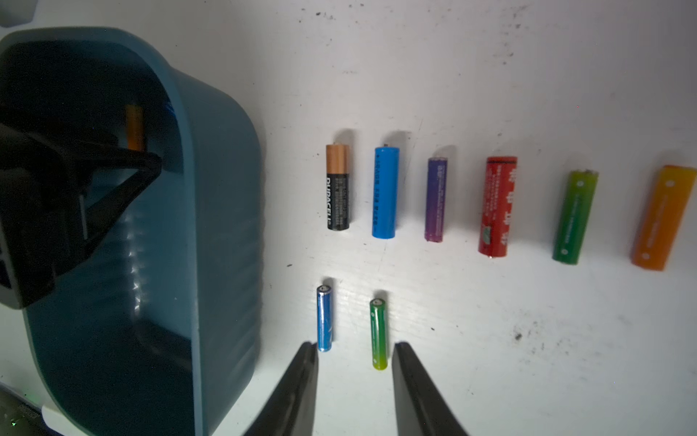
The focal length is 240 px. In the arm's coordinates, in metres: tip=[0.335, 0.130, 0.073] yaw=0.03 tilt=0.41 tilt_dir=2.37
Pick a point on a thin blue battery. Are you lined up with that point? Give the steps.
Thin blue battery: pixel (324, 318)
Where the gripper would land: (380, 282)
Offset right in the image: about -0.037 m
Offset up in the image: about -0.026 m
Image right, in the arm's axes = (cos(yaw), sin(yaw)) = (cos(0.03), sin(0.03)) = (1.000, 0.030)
Image up, in the arm's axes = (-sin(yaw), cos(yaw)) = (-0.030, 1.000)
Move = offset right * image right + offset up * image up = -0.037 * (1.000, 0.030) + (-0.026) * (-0.030, 1.000) = (-0.036, -0.027) m
Goal = tip + move = (0.335, 0.130) + (-0.036, -0.027) = (0.299, 0.103) m
Distance to move = sqrt((-0.036)^2 + (-0.027)^2) = 0.045 m
Lined up (within 0.02 m)? 0.045 >= 0.02, so no
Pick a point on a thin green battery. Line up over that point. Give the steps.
Thin green battery: pixel (379, 332)
Where the gripper would land: (380, 282)
Offset right in the image: about 0.001 m
Offset up in the image: about -0.028 m
Image right, in the arm's axes = (cos(yaw), sin(yaw)) = (cos(0.03), sin(0.03)) = (1.000, 0.030)
Image up, in the arm's axes = (-sin(yaw), cos(yaw)) = (-0.030, 1.000)
Move = offset right * image right + offset up * image up = 0.001 * (1.000, 0.030) + (-0.028) * (-0.030, 1.000) = (0.002, -0.028) m
Goal = tip + move = (0.335, 0.130) + (0.002, -0.028) = (0.337, 0.102) m
Distance to move = sqrt(0.002^2 + (-0.028)^2) = 0.028 m
Lined up before the move (within 0.02 m)? 0.028 >= 0.02, so no
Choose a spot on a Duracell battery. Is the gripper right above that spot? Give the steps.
Duracell battery: pixel (337, 187)
Where the gripper would land: (380, 282)
Offset right in the image: about -0.025 m
Offset up in the image: about 0.059 m
Image right, in the arm's axes = (cos(yaw), sin(yaw)) = (cos(0.03), sin(0.03)) = (1.000, 0.030)
Image up, in the arm's axes = (-sin(yaw), cos(yaw)) = (-0.030, 1.000)
Move = offset right * image right + offset up * image up = -0.025 * (1.000, 0.030) + 0.059 * (-0.030, 1.000) = (-0.027, 0.058) m
Goal = tip + move = (0.335, 0.130) + (-0.027, 0.058) = (0.308, 0.188) m
Distance to move = sqrt((-0.027)^2 + 0.058^2) = 0.064 m
Lined up (within 0.02 m)? 0.064 >= 0.02, so no
